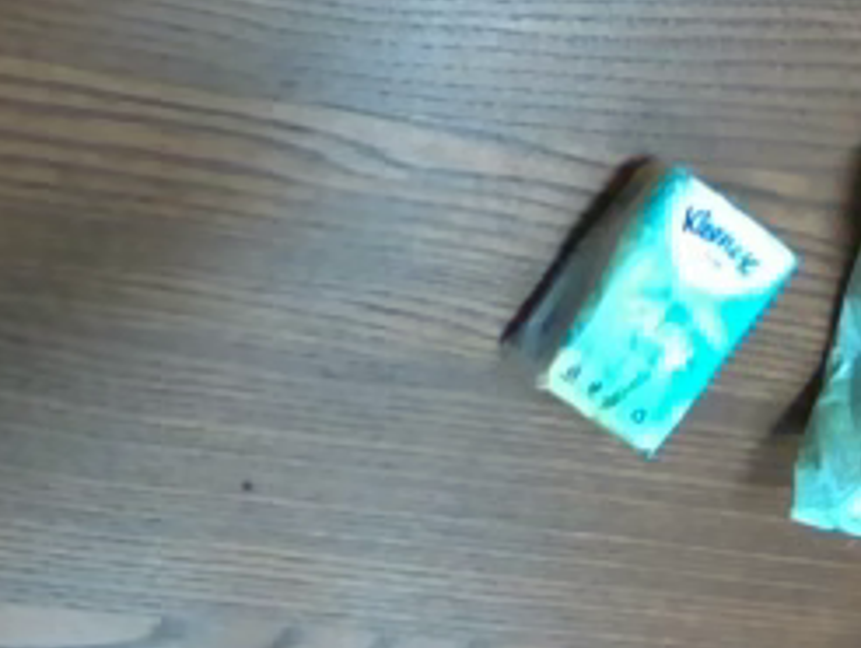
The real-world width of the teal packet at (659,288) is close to seven centimetres.
